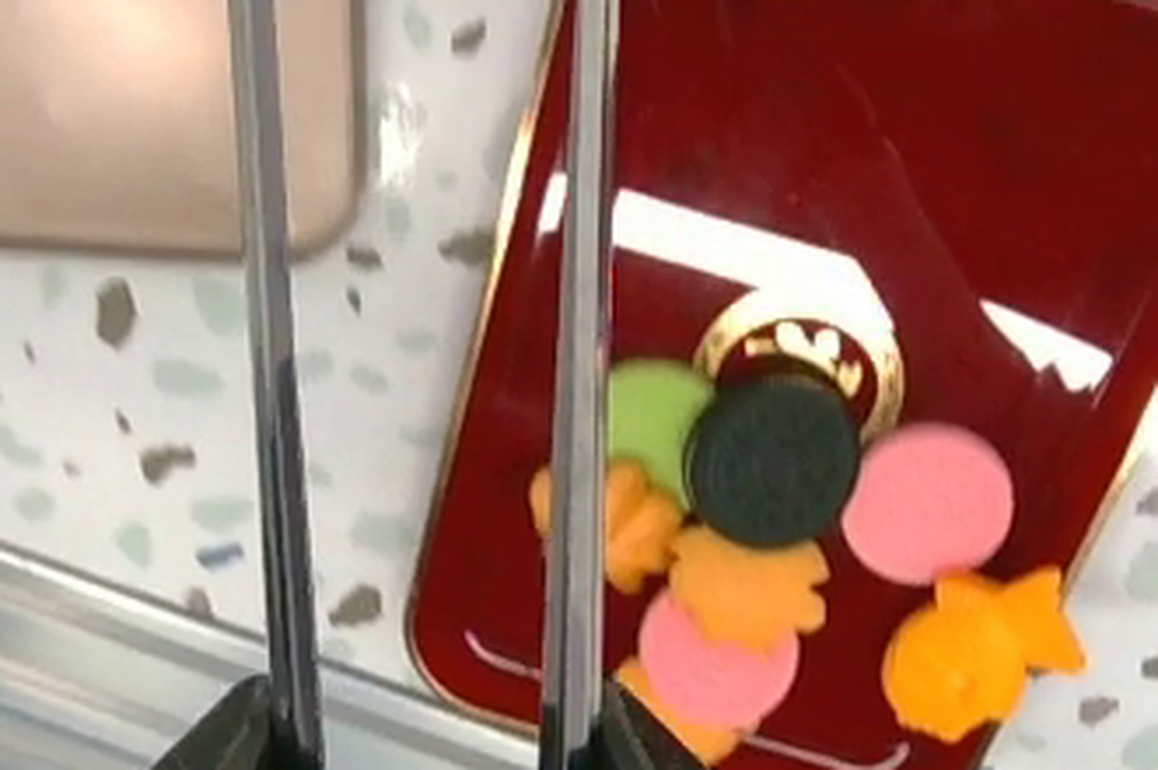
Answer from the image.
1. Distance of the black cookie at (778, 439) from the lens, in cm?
35.5 cm, roughly.
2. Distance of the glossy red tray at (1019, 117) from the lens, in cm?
32.5 cm, roughly.
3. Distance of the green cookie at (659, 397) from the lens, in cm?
36.6 cm, roughly.
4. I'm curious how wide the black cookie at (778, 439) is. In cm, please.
Roughly 4.5 cm.
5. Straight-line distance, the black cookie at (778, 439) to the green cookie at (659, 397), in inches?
Around 1.3 in, point to point.
